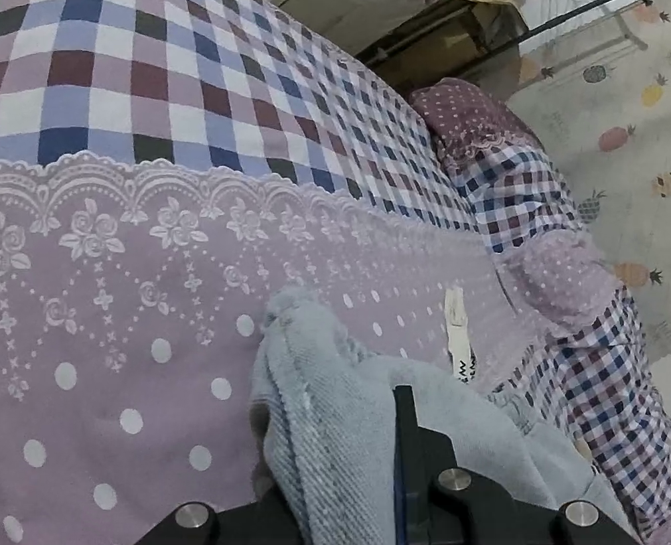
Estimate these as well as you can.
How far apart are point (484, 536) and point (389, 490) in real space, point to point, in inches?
The distance is about 1.0 in.
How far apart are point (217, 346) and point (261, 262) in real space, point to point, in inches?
The distance is about 2.1 in.
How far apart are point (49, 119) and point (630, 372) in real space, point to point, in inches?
The distance is about 41.0 in.
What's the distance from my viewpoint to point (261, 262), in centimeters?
Somewhere near 20.4 cm.
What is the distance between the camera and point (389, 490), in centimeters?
About 8.1 cm.
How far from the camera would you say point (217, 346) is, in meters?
Point (217, 346) sits about 0.165 m away.
